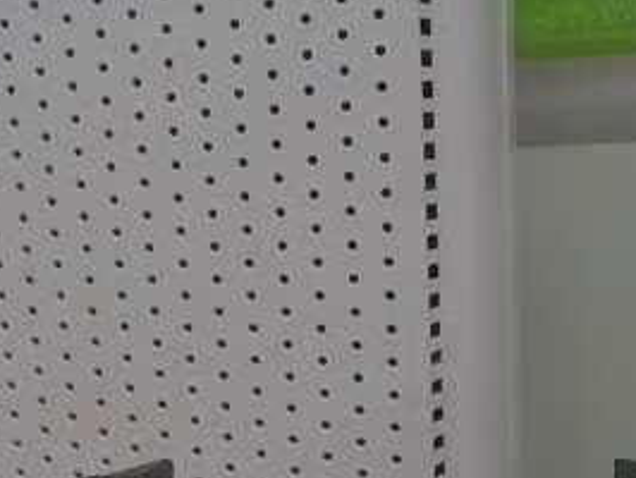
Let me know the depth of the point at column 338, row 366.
44.6 centimeters
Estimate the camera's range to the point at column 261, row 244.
44.7 centimeters
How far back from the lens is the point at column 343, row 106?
43.0 centimeters
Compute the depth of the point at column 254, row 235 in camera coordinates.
44.7 centimeters
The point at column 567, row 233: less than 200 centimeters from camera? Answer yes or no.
yes
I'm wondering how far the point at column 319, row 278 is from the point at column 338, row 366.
4.3 centimeters
